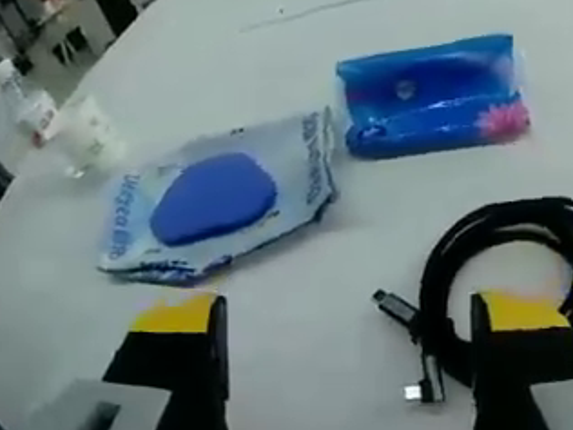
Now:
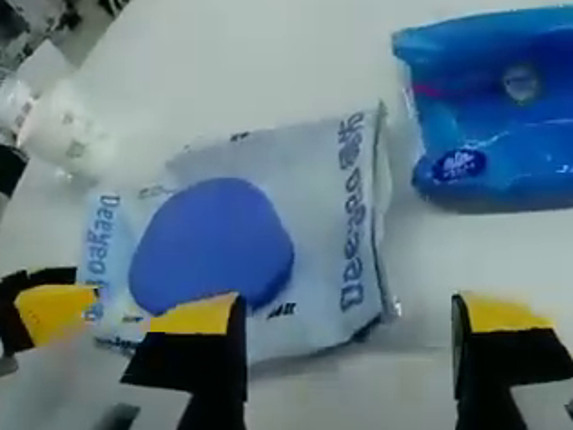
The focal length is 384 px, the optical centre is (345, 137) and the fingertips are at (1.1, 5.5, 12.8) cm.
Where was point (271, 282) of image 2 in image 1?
[261, 207]
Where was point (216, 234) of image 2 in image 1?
[223, 185]
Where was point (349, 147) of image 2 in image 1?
[309, 131]
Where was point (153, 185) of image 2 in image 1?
[168, 164]
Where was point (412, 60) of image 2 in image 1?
[346, 78]
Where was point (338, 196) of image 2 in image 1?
[303, 154]
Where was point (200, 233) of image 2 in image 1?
[210, 186]
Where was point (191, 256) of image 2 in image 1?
[204, 200]
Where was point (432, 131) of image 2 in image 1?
[356, 115]
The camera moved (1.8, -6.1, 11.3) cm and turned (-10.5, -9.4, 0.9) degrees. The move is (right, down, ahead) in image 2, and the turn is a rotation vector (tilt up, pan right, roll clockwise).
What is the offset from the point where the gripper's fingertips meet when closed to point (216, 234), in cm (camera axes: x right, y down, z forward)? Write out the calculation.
In image 1: (223, 185)
Lens distortion: small
Corrected for the turn = (223, 185) rotated by (10.5, 9.4, -0.9) degrees = (290, 115)
Disparity in y = 115 − 234 = -119 px
Pixels from centre = 115 − 137 = -22 px
Depth = (focal length × move down − pixels from centre × move ahead) ÷ disparity = (384 × (-6.1) − (-22) × 11.3) ÷ (-119) = (-2342.4 − (-248.6)) ÷ (-119) = -2093.8 ÷ (-119) = 17.6 cm
Right of the camera ≈ -6.3 cm
Down from the camera ≈ 4.8 cm
Offset = (right, down, depth) − fingertips = (-6.3, 4.8, 17.6) − (1.1, 5.5, 12.8) = (-7.4, -0.7, 4.8) cm
Would the fingertips close on that exact spot? no
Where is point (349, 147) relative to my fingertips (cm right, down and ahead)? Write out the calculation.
In image 1: (309, 131)
Lens distortion: small
Corrected for the turn = (309, 131) rotated by (10.5, 9.4, -0.9) degrees = (372, 60)
Disparity in y = 60 − 147 = -87 px
Pixels from centre = 60 − 137 = -77 px
Depth = (focal length × move down − pixels from centre × move ahead) ÷ disparity = (384 × (-6.1) − (-77) × 11.3) ÷ (-87) = (-2342.4 − (-870.1)) ÷ (-87) = -1472.3 ÷ (-87) = 16.9 cm
Right of the camera = (x − centre x) × depth ÷ focal length = (349 − 345) × 16.9 ÷ 384 = 0.2 cm
Down from the camera = (y − centre y) × depth ÷ focal length = (147 − 137) × 16.9 ÷ 384 = 0.4 cm
Offset = (right, down, depth) − fingertips = (0.2, 0.4, 16.9) − (1.1, 5.5, 12.8) = (-0.9, -5.1, 4.1) cm
Would the fingertips close on that exact spot? no
